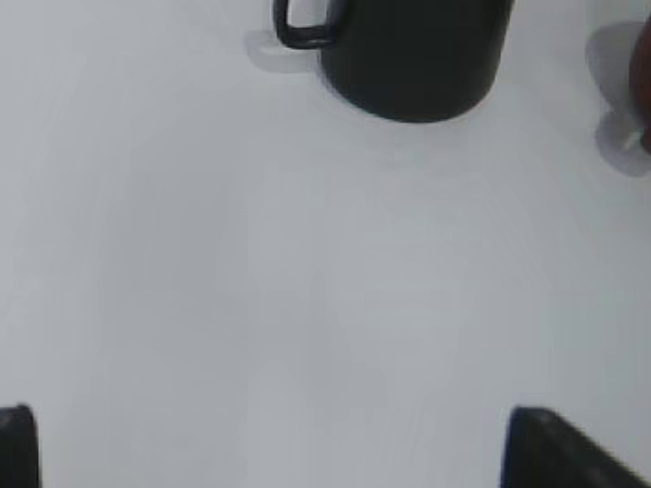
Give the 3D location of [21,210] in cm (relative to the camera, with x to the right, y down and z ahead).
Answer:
(-13.0, -1.4, 37.6)

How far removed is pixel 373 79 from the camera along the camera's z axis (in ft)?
1.399

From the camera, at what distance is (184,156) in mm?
409

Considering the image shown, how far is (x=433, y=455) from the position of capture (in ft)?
1.061

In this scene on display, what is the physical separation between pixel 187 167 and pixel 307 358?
0.114 m

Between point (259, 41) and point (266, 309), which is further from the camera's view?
point (259, 41)

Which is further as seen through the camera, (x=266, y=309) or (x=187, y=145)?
(x=187, y=145)

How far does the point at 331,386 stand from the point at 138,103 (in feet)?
0.587

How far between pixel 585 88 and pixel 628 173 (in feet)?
0.201

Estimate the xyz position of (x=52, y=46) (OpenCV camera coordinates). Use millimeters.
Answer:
(-140, -101, 452)

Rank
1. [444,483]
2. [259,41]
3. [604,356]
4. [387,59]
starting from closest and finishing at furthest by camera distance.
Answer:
[444,483] < [604,356] < [387,59] < [259,41]

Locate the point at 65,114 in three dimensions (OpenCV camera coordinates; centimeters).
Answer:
(-12.3, -6.1, 41.9)

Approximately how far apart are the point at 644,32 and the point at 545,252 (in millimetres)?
130

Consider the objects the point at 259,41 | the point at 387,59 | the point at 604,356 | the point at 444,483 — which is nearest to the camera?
the point at 444,483

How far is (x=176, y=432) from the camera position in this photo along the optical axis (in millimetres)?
316

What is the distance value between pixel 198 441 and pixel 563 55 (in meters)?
0.298

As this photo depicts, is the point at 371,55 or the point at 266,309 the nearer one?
the point at 266,309

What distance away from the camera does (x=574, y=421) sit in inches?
13.39

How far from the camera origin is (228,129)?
42.5cm

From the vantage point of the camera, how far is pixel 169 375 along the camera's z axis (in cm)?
33.2

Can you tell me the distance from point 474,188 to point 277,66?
12.1 cm

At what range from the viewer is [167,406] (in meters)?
0.323

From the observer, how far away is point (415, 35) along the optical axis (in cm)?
40.2
